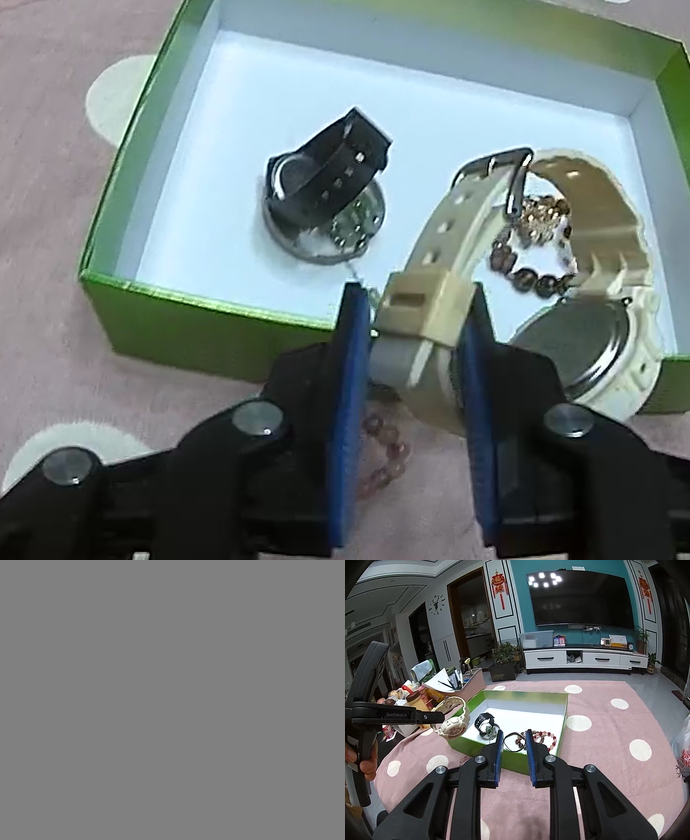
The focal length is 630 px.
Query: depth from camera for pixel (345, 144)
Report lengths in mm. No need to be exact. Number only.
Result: 239
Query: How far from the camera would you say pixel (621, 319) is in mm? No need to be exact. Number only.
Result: 128
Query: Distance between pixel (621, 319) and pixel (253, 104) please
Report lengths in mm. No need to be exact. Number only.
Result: 248
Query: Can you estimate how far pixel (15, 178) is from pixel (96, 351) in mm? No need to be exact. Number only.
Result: 100
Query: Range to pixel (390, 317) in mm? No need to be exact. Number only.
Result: 114
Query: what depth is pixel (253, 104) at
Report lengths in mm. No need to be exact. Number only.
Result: 325
